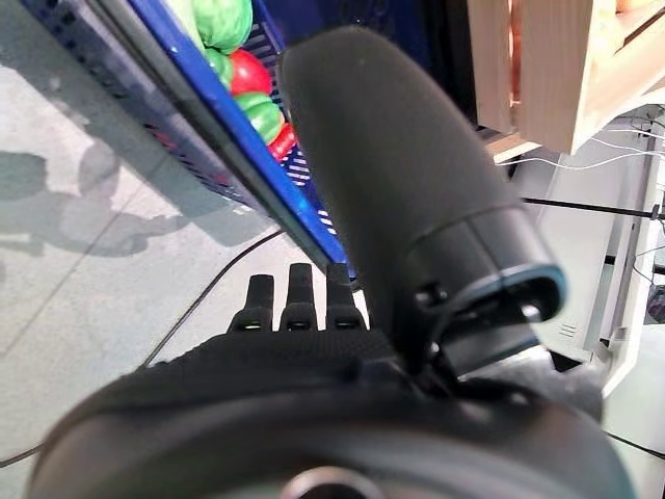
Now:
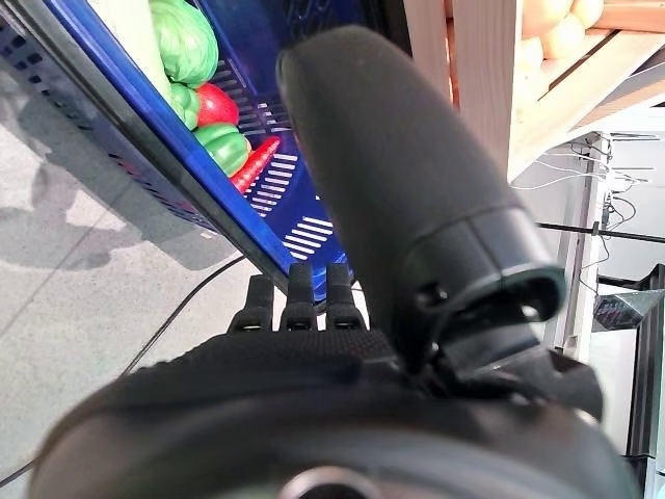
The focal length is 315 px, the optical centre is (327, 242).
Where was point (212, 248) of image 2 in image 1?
[245, 225]
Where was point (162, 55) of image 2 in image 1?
[196, 16]
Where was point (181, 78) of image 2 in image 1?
[214, 42]
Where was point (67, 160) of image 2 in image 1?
[104, 131]
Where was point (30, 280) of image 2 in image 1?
[71, 251]
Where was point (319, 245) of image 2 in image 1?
hidden
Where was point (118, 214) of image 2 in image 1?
[154, 188]
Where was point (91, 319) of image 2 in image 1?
[130, 291]
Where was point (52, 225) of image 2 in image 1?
[90, 197]
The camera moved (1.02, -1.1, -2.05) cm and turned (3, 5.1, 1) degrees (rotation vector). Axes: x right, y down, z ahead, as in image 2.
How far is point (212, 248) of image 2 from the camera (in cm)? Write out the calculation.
Same point in image 1: (245, 225)
Lens distortion: small
Without the rotation = (245, 225) rotated by (-3, -5.1, -1) degrees = (214, 243)
Parallax in y = 243 - 248 = -5 px, too small to triangulate
Estimated depth ≈ 63.1 cm
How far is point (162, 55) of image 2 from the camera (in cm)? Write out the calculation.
Same point in image 1: (196, 16)
Lens distortion: small
Without the rotation = (196, 16) rotated by (-3, -5.1, -1) degrees = (163, 34)
Parallax in y = 34 - 55 = -21 px
Pixels from centre = 34 - 242 = -208 px
Depth = (focal length · move down - pixels from centre · move ahead) / parallax = (315 · (-1.1) - (-208) · (-2.05)) / (-21) = (-346.5 - 426.4) / (-21) = -772.9 / (-21) = 36.8 cm
